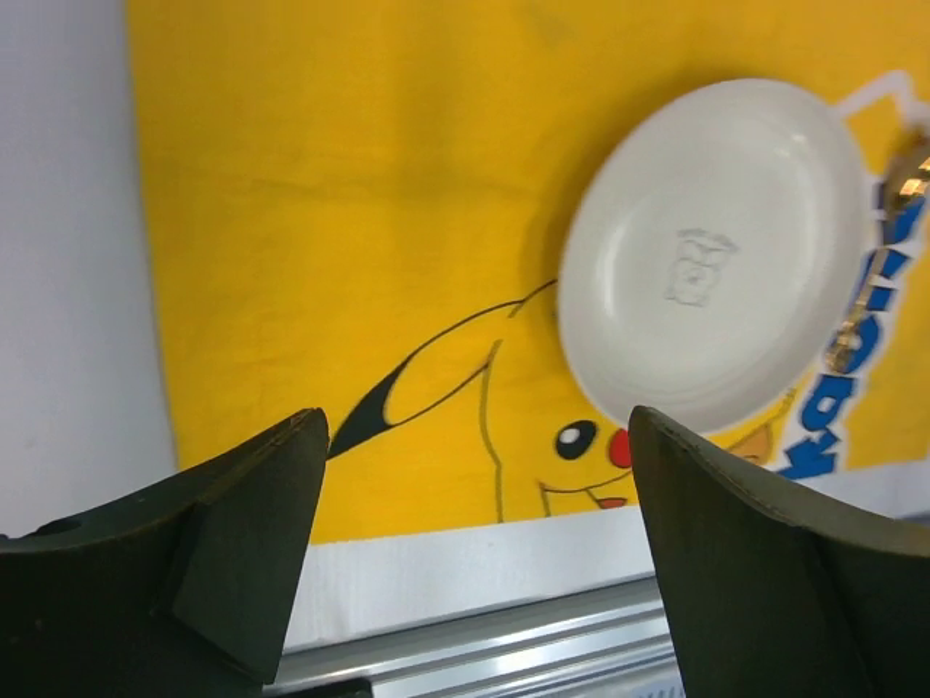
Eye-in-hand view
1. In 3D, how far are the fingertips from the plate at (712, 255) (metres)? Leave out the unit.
0.237
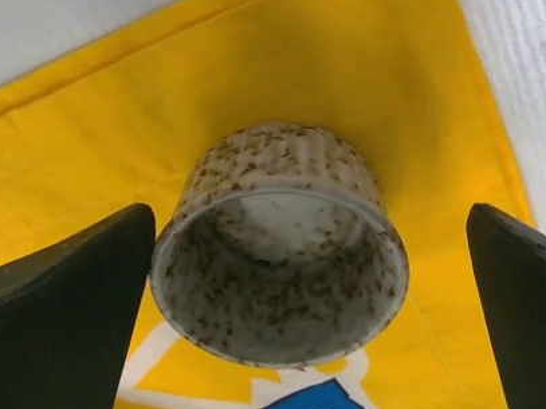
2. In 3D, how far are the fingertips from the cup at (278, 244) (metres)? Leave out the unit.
0.037
